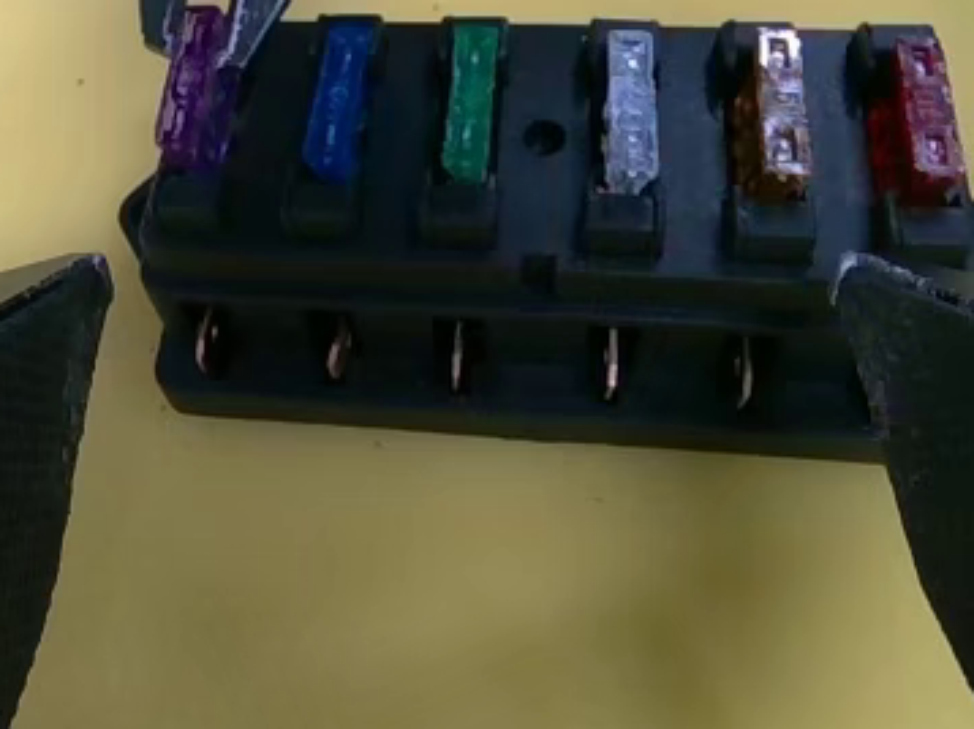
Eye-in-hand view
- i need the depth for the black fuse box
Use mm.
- About 114 millimetres.
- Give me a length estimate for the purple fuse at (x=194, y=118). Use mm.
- Around 19 millimetres long.
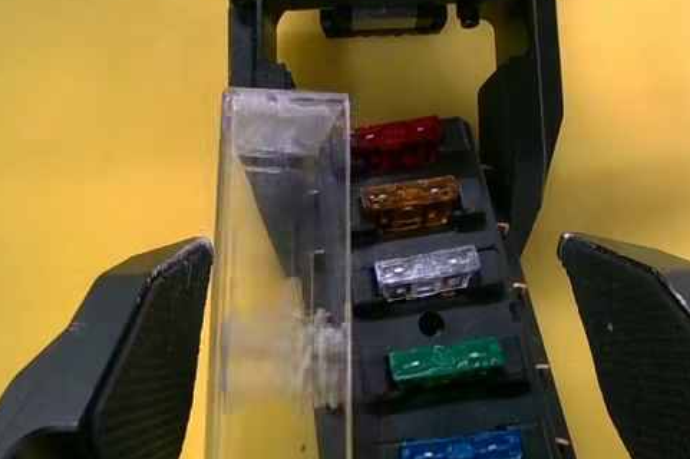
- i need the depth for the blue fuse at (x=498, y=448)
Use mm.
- About 95 millimetres.
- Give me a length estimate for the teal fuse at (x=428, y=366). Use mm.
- Around 20 millimetres long.
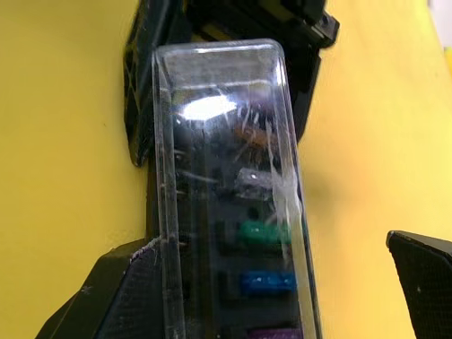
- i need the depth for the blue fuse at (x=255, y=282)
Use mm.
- About 107 millimetres.
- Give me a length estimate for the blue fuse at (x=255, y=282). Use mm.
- Around 17 millimetres long.
